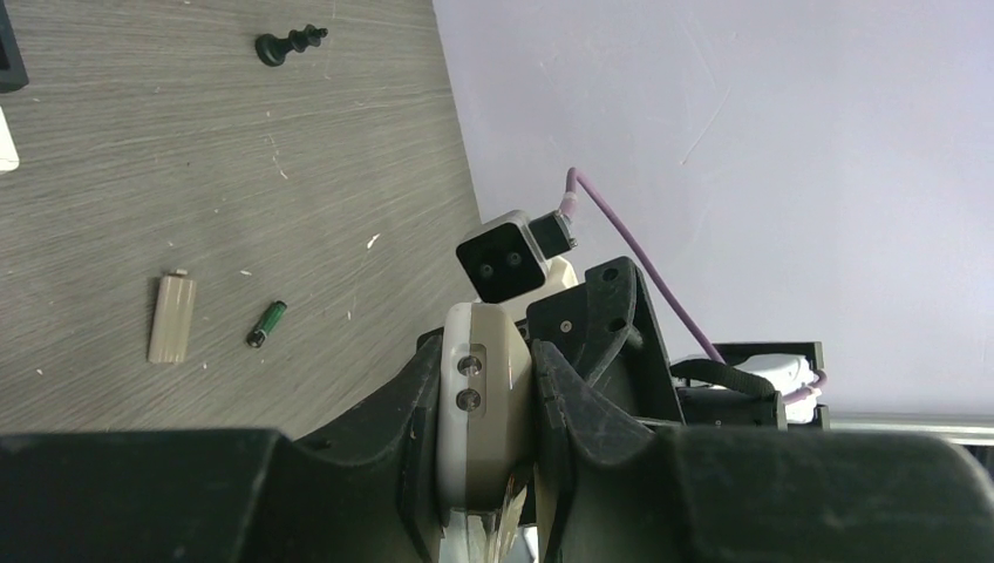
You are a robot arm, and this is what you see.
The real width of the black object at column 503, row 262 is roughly 0.042 m.
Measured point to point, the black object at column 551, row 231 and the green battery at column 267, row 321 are 0.249 m apart.
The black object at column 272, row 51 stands 0.056 m high.
